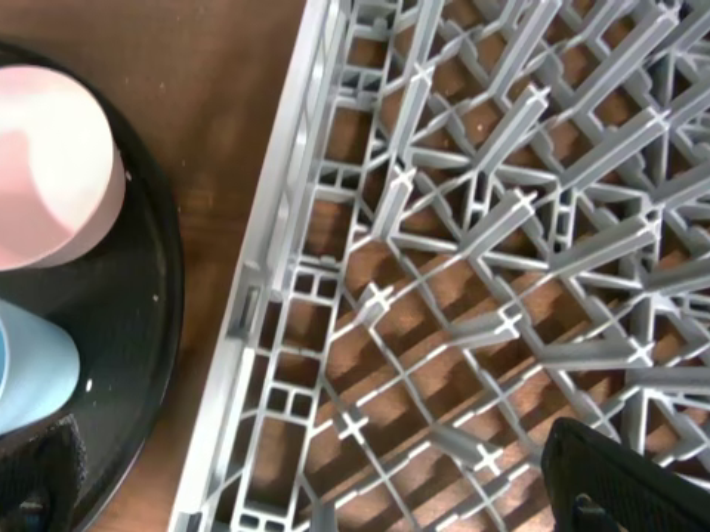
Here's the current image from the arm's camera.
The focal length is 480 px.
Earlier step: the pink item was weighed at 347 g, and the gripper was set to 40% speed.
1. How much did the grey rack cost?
I can't tell what it cost from the picture.
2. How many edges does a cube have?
A cube has 12 edges.
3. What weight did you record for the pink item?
347 g
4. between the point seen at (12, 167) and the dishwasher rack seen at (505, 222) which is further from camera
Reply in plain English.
The point seen at (12, 167) is more distant.
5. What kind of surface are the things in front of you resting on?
They are on a brown surface that looks like wood.
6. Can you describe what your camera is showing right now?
A grey plastic rack with rows of pegs sits on a brown surface, next to a round black tray or plate holding a pink cup-like item and a light blue one, with dark gripper parts at the bottom edge.
